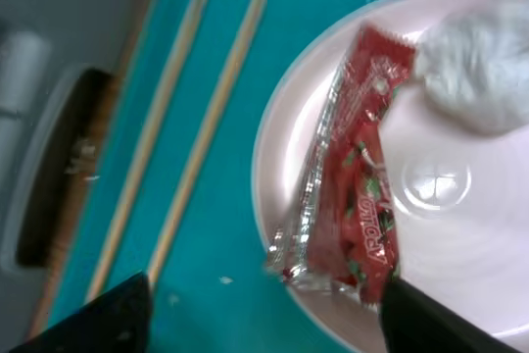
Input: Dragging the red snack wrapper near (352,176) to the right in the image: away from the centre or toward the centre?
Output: Away from the centre.
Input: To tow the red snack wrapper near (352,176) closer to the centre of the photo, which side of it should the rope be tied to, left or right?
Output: Left.
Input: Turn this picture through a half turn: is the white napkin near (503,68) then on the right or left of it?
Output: Left.
